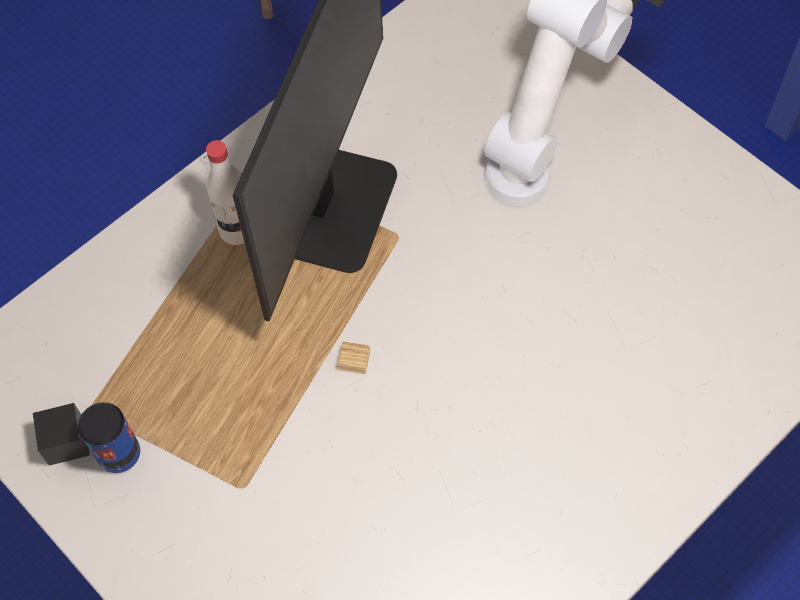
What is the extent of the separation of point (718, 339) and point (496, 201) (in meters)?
0.42

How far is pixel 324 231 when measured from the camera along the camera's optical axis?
81.47 inches

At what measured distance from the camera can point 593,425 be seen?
1913 mm

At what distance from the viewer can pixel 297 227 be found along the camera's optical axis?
1.89 metres

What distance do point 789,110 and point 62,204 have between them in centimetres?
178.7

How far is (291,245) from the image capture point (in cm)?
188.7

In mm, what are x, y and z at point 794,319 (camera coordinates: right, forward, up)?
(619, 1989, -31)

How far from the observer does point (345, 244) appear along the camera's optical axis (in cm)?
205.7

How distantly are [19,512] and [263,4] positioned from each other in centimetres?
144.3

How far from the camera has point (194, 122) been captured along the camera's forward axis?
3226 mm

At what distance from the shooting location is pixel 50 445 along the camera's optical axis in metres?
1.85

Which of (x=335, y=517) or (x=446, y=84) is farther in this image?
(x=446, y=84)

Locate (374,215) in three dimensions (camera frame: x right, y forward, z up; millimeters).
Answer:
(-42, 2082, 139)

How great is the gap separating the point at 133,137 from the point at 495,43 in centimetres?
127.2

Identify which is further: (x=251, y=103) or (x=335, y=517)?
(x=251, y=103)

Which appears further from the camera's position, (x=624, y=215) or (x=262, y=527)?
(x=624, y=215)

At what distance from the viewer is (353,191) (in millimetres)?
2104
